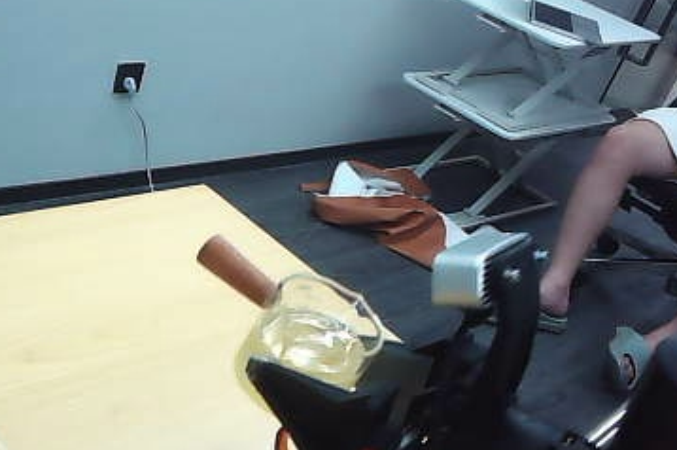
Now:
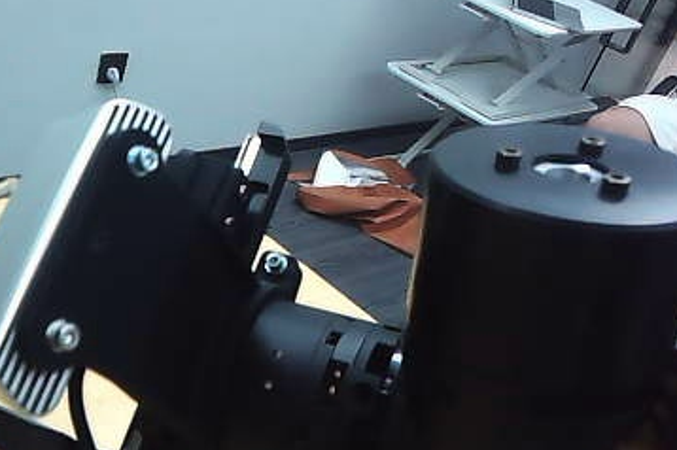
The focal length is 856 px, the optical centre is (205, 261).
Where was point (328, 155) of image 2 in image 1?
[344, 166]
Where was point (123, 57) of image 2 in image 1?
[140, 67]
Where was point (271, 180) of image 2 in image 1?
moved
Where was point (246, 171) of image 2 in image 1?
moved
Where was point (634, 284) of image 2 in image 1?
moved
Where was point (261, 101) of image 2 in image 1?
[277, 111]
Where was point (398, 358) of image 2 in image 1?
moved
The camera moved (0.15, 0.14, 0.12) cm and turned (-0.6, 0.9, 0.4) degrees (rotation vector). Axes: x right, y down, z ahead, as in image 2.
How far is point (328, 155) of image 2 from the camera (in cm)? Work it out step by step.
Match in image 1: (344, 166)
Lens distortion: small
With the camera's turn undone = (344, 166) rotated by (0.6, -0.9, -0.4) degrees = (330, 156)
Shift in x = 330 − 328 = 2 px, too small to triangulate
Depth ≈ 306.3 cm
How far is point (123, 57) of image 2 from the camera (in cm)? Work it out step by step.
Match in image 1: (140, 67)
Lens distortion: small
With the camera's turn undone = (140, 67) rotated by (0.6, -0.9, -0.4) degrees = (125, 58)
Shift in x = 125 − 123 = 2 px, too small to triangulate
Depth ≈ 242.0 cm
